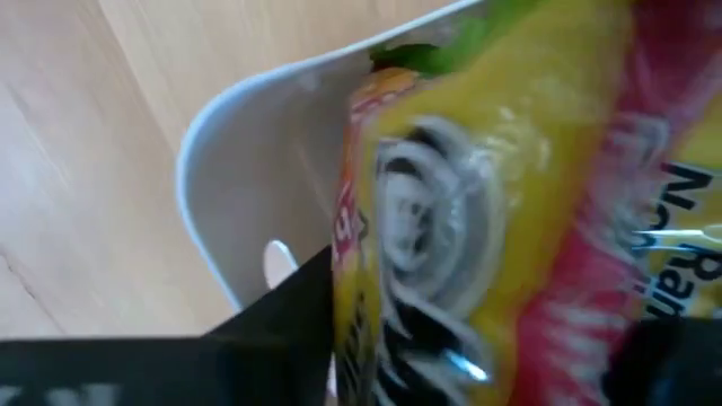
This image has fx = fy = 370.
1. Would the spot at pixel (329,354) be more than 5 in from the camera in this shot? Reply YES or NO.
NO
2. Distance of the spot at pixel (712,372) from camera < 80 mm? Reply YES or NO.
YES
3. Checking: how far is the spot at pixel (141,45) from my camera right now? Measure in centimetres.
Somewhere near 13.1 cm.
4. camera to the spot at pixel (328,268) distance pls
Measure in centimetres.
It's 8.6 cm away.
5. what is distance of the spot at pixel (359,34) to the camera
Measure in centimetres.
Around 13.4 cm.
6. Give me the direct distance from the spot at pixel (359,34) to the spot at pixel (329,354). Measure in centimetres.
Estimated: 11.0 cm.
